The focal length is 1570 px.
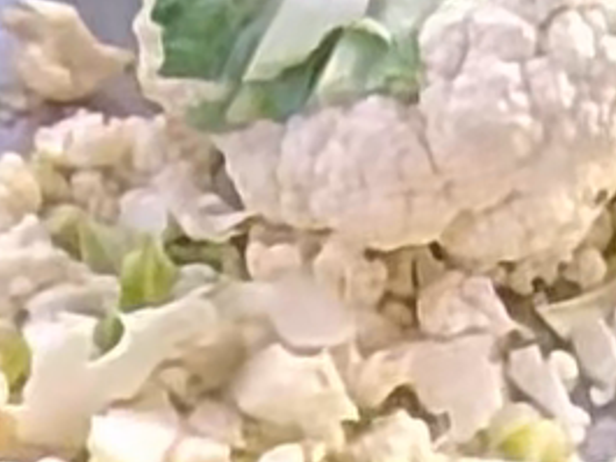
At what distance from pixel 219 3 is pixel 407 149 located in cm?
8.9

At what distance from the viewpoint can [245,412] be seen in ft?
1.748

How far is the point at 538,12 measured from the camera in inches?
18.89

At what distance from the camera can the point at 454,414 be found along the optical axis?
551 millimetres

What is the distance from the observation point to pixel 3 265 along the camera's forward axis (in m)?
0.559

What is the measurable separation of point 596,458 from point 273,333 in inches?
4.77

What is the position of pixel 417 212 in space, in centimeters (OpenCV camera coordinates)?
(3.7, -0.6, 52.4)

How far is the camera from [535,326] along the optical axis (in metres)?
0.578

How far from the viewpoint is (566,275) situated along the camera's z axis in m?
0.592

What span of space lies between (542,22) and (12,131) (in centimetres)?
25.1

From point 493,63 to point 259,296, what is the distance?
5.14 inches

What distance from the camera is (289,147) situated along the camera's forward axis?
0.542 metres

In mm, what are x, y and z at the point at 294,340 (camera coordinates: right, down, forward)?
(-4, 37, 541)

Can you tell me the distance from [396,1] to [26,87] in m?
0.185

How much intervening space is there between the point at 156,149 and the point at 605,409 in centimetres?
19.7

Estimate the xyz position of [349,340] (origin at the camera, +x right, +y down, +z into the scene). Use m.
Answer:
(0.015, 0.038, 0.544)

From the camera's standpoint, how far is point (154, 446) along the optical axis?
0.521 metres

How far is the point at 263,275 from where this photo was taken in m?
0.575
